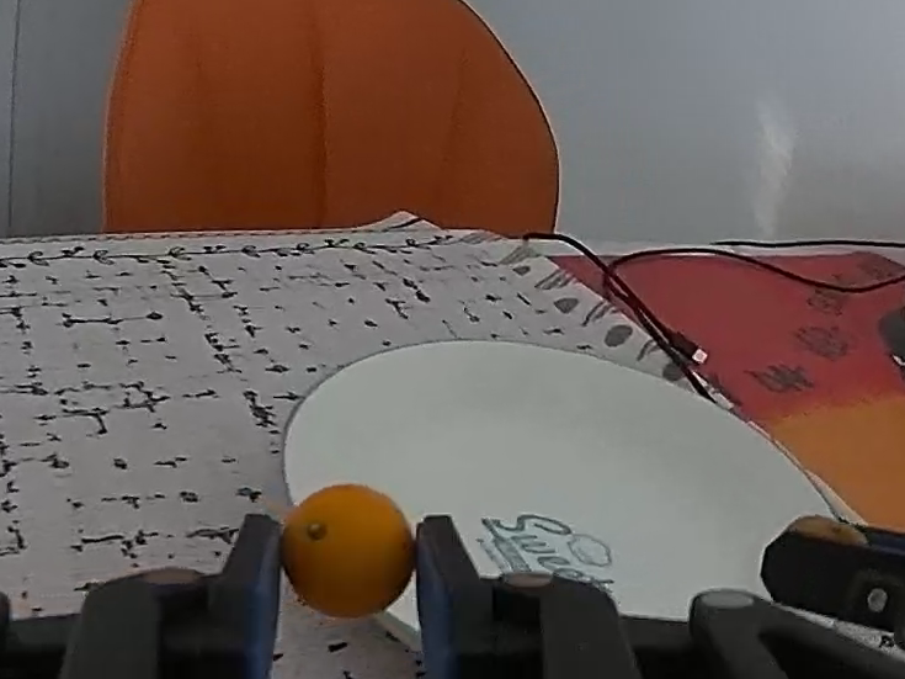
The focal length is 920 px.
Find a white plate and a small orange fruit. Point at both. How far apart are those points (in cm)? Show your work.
White plate: at (591, 467), depth ≈ 37.2 cm
Small orange fruit: at (345, 545), depth ≈ 13.1 cm
Gap across the image ≈ 10.5 cm
Depth gap = 37.2 - 13.1 = 24.1 cm
Straight-line distance = sqrt(gap across the image^2 + depth gap^2) = sqrt(10.5^2 + 24.1^2) = 26.3 cm
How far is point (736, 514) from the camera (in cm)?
33.9
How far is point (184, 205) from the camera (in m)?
0.74
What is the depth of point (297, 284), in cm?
51.9
